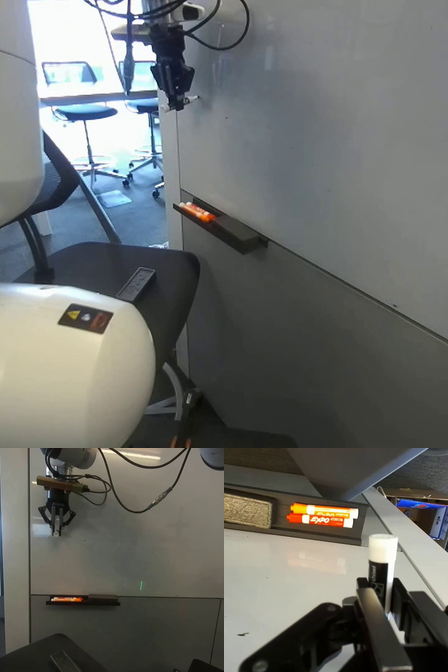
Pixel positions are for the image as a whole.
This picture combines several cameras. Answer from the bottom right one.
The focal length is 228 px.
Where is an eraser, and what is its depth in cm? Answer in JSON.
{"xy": [233, 507], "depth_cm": 39.2}
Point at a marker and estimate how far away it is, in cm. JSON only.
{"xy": [381, 572], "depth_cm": 14.6}
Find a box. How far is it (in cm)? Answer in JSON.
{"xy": [419, 493], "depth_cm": 117.4}
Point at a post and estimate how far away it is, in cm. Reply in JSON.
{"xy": [444, 572], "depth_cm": 40.0}
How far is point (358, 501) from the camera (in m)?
0.857
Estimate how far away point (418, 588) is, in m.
0.335
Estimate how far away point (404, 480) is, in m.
1.305
